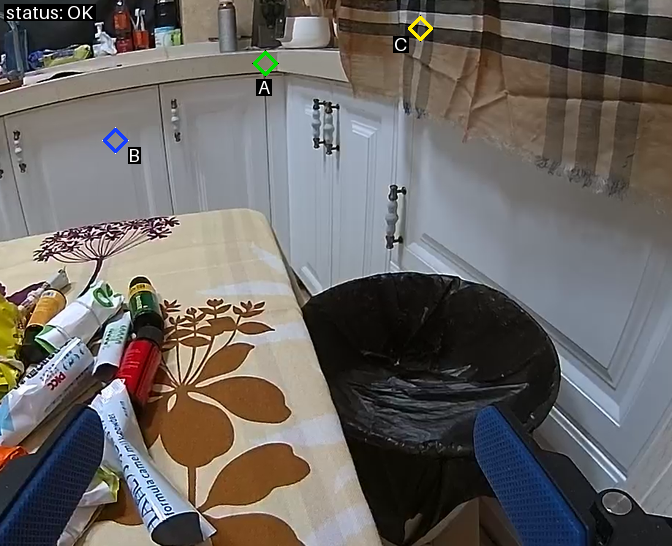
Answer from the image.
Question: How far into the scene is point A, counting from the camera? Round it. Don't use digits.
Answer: One hundred fourteen centimetres.

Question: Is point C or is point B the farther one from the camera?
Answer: Point B.

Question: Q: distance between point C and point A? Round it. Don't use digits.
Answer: Seventy-one centimetres.

